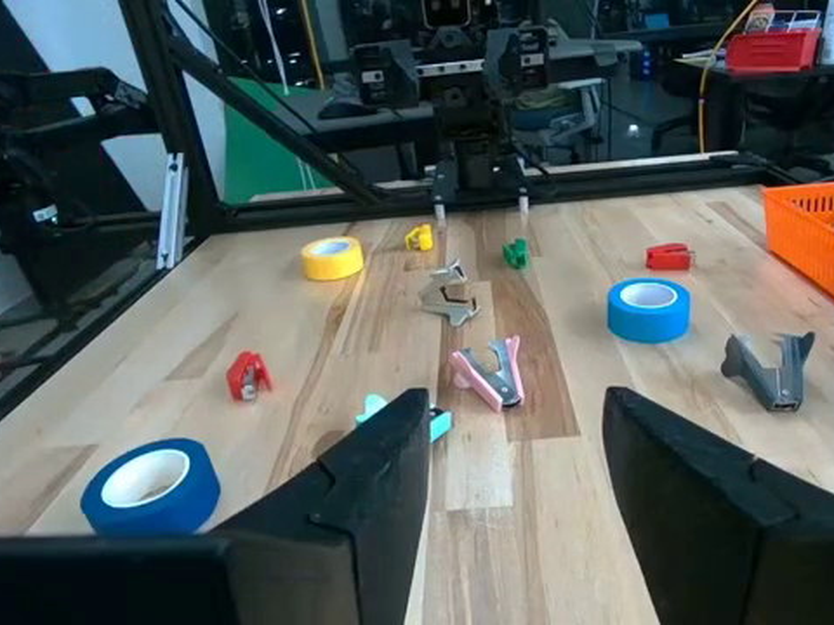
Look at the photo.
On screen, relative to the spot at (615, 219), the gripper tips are lower.
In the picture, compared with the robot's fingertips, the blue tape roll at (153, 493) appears lower.
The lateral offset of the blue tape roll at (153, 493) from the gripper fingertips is 18 centimeters to the left.
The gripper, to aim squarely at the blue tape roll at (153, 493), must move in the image down.
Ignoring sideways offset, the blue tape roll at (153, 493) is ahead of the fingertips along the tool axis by 15 centimeters.
